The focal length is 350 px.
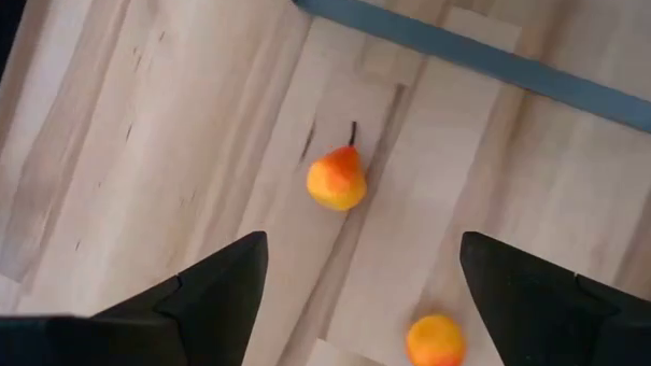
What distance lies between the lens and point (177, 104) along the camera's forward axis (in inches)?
8.42

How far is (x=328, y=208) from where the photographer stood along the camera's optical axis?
202mm

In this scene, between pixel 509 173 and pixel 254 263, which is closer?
pixel 254 263

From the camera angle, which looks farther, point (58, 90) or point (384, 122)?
point (58, 90)

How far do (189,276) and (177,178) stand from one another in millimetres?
154

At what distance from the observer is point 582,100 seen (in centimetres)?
18.5

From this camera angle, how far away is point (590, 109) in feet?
0.607

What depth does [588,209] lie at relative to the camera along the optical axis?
0.606ft

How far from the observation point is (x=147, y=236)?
8.53 inches

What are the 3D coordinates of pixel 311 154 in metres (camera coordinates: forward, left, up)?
(0.204, 0.008, 0.017)

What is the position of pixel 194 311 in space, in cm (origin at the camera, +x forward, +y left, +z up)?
(6.4, 2.4, -2.4)

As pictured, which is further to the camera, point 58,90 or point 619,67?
point 58,90

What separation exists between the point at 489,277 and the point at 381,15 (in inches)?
6.42

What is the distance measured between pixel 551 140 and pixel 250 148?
17.0 cm

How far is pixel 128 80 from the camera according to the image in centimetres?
21.8

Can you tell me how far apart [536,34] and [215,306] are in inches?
8.31

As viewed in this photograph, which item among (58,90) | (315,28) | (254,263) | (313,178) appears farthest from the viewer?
(58,90)

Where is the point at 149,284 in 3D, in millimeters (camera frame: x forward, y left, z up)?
(217, 109, -63)

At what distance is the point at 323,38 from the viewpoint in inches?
8.00

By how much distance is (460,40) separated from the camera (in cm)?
19.4

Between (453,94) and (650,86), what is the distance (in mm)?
103

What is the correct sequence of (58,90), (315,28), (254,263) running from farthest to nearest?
(58,90)
(315,28)
(254,263)

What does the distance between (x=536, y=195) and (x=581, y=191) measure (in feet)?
0.079
